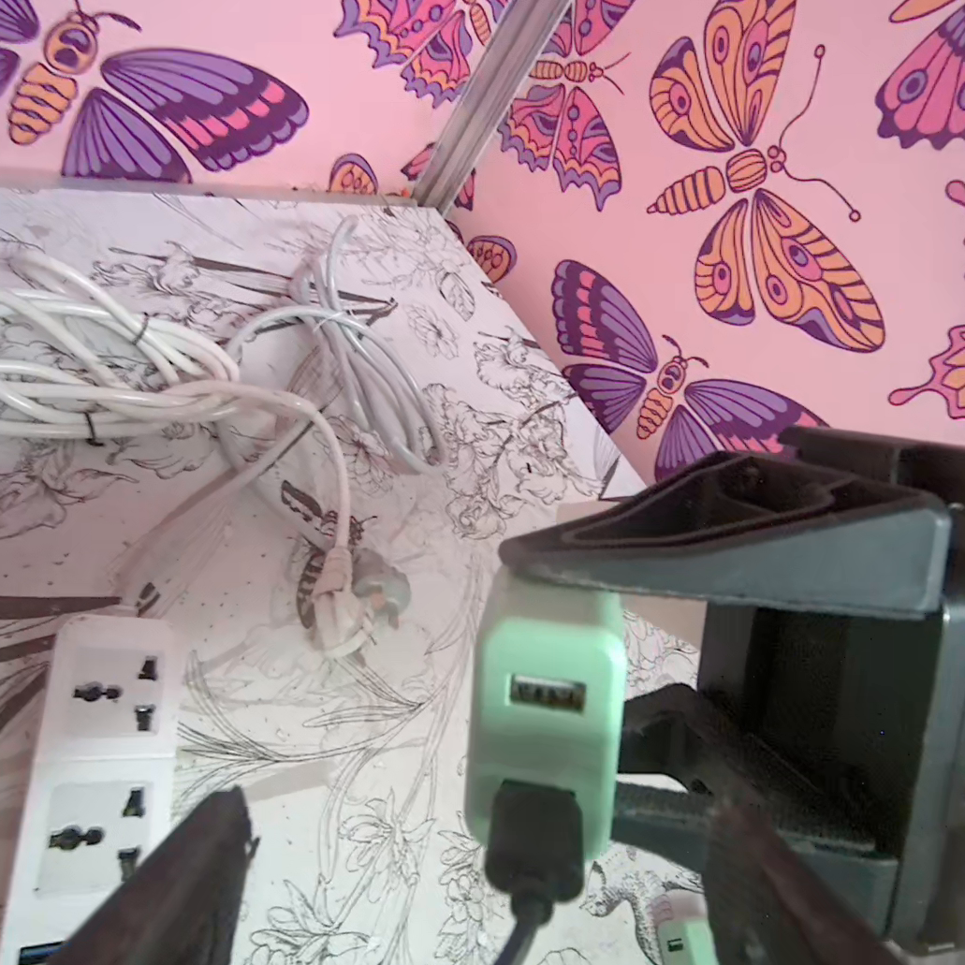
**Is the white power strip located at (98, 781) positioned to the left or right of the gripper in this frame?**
Going by the photo, left.

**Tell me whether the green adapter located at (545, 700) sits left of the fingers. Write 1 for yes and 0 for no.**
0

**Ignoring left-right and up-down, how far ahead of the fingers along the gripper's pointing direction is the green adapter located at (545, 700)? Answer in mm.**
Still 16 millimetres.

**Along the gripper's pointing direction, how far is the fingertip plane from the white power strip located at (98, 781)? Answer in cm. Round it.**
About 10 centimetres along the axis.

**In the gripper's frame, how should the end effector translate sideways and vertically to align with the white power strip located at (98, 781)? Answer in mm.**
Move 144 millimetres to the left and 116 millimetres down.

